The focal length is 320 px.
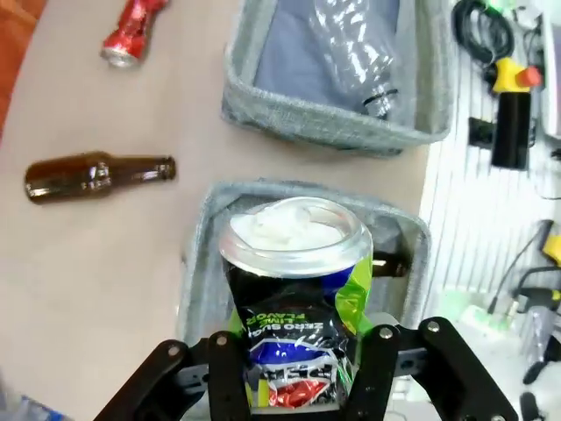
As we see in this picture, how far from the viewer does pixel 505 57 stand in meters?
0.483

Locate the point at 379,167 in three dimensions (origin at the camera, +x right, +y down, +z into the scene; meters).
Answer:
(0.118, -0.057, 0.361)

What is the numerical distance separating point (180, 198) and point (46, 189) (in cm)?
16.2

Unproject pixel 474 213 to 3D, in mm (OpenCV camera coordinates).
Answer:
(362, -3, 517)

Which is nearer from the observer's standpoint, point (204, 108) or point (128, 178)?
point (128, 178)

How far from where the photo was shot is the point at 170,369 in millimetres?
92

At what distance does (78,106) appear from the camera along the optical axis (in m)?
0.332

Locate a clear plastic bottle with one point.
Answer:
(351, 43)

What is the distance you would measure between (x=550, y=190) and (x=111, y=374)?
2.906 feet

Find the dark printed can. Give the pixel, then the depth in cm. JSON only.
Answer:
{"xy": [294, 263], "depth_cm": 10.1}

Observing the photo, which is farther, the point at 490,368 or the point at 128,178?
the point at 490,368

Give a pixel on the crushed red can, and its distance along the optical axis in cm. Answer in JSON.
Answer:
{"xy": [131, 30], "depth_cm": 29.0}

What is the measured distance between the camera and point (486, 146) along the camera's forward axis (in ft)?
1.686

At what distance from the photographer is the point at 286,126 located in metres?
0.282

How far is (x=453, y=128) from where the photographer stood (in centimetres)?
51.0

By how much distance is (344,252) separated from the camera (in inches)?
4.08

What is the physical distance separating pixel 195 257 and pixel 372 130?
19.2 centimetres

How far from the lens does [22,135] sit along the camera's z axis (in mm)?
328

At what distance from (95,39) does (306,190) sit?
13.57 inches

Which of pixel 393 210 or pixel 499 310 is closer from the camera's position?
pixel 393 210
